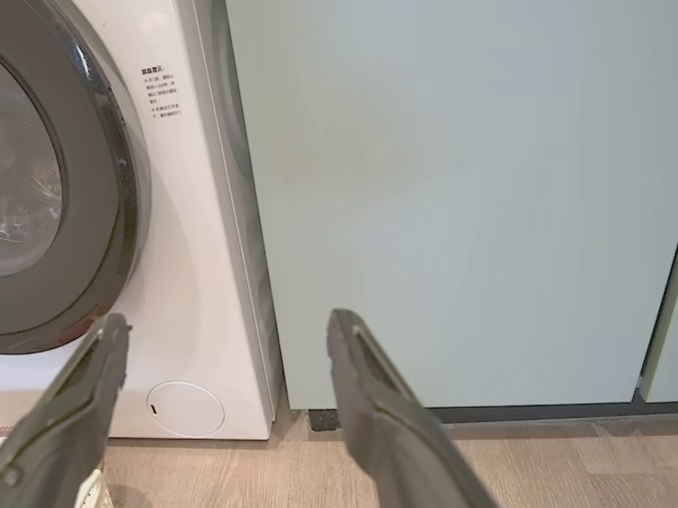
I want the one farther from the camera, the spot at pixel <518, 162> or the spot at pixel <371, 41>.
Looks like the spot at pixel <518, 162>.
Along the viewing direction, how far away is the spot at pixel <477, 409>, in metres?
Close to 0.688 m.
Which would the camera see as farther away: the spot at pixel <612, 421> or the spot at pixel <5, 298>?
The farther one is the spot at pixel <612, 421>.
Find the distance between the spot at pixel <321, 2> and the camera. Report lengths in metres.
Approximately 0.422 m.
